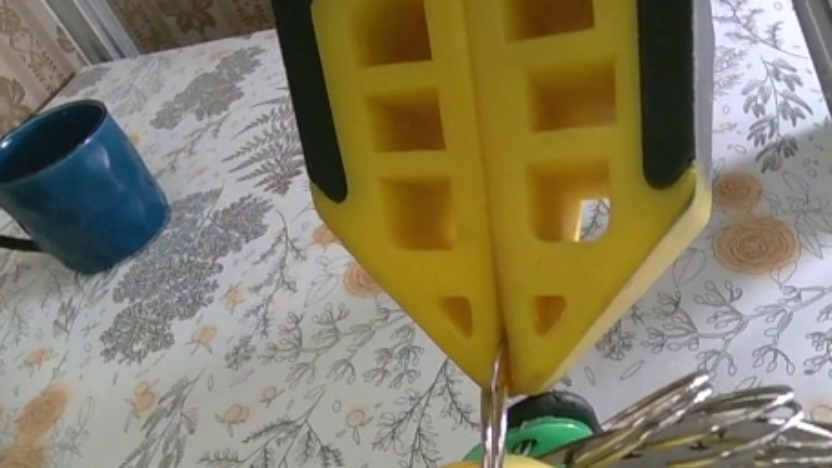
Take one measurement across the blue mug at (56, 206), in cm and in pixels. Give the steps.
Physical size ≈ 10.8 cm
Opposite edges: (9, 135), (99, 270)
Size in pixels = √((99 - 9)² + (270 - 135)²) = 162 px
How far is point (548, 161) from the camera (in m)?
0.084
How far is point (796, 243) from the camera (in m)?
0.339
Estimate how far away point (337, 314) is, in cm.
38.8
